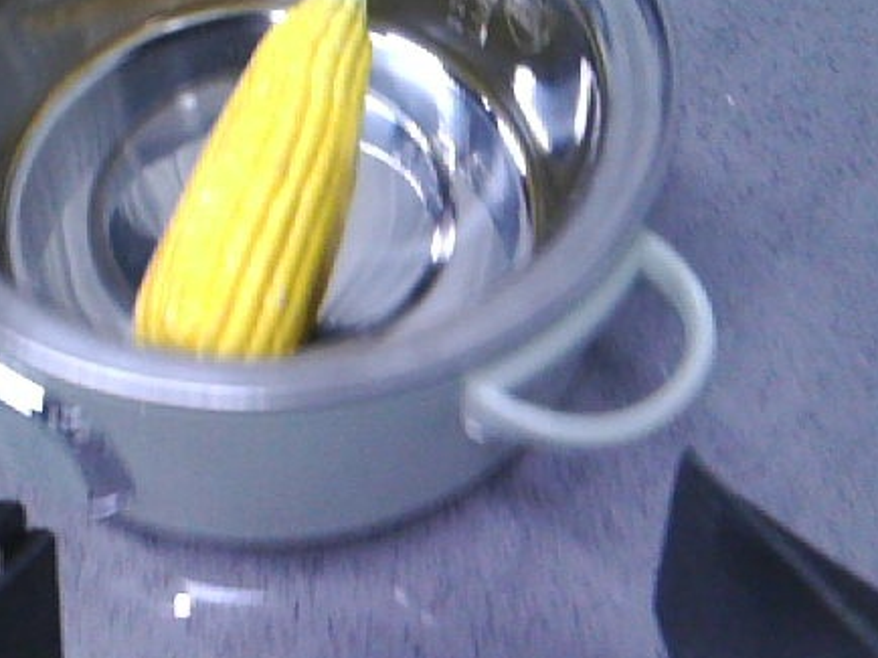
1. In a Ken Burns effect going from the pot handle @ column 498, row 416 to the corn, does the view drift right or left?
left
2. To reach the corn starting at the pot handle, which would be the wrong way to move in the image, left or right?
right
